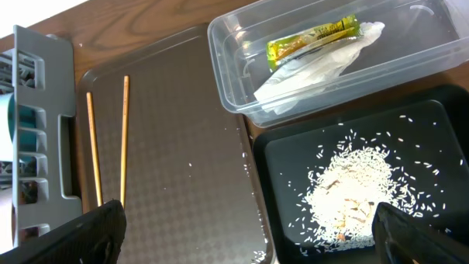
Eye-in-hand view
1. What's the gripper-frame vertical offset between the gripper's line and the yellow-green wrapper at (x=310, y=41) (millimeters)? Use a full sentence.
The up/down offset of the yellow-green wrapper at (x=310, y=41) from the tool axis, in the tool frame, is 39 millimetres up.
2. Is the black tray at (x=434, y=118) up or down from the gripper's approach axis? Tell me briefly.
Shift down.
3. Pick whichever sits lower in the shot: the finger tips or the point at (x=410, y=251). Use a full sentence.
In the shot, the point at (x=410, y=251) appears lower than the finger tips.
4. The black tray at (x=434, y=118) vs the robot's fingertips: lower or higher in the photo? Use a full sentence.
The black tray at (x=434, y=118) is higher in the photo.
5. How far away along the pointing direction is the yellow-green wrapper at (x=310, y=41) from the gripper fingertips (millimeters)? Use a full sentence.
In the pointing direction, the distance still to close between the jaws and the yellow-green wrapper at (x=310, y=41) is 311 millimetres.
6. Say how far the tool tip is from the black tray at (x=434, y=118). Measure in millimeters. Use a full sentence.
Distance from the claw tips to the black tray at (x=434, y=118) is estimated at 348 millimetres.
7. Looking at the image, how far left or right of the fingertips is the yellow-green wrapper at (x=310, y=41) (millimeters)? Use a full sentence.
Centering the tool tip on the yellow-green wrapper at (x=310, y=41) calls for a sideways translation of 91 millimetres right.
